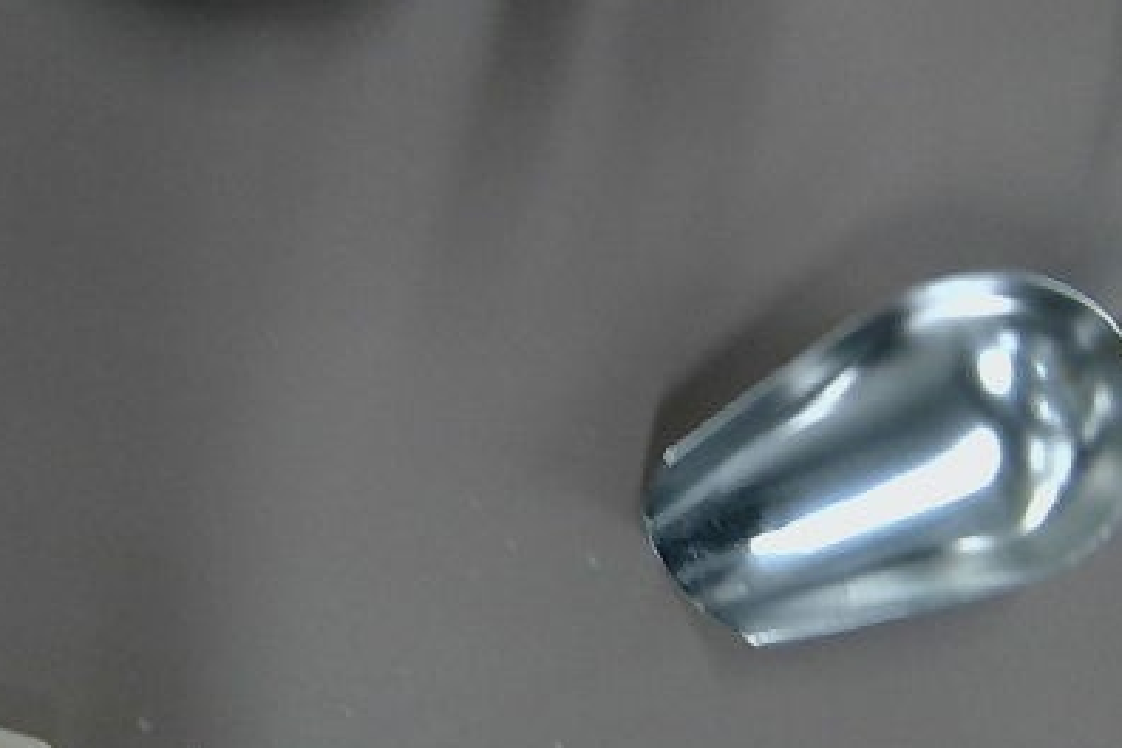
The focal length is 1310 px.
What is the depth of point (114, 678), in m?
0.412
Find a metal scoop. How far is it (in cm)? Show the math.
Location: (953, 449)
Opposite edges: (952, 275), (1037, 578)
Size in the image = sqrt((1037 - 952)^2 + (578 - 275)^2) = 315 px
True size: about 9.5 cm
Depth = focal length * true size / size in the image = 1310 * 9.5 / 315 = 39.5 cm
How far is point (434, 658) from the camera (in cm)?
41.7
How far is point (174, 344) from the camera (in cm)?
40.6
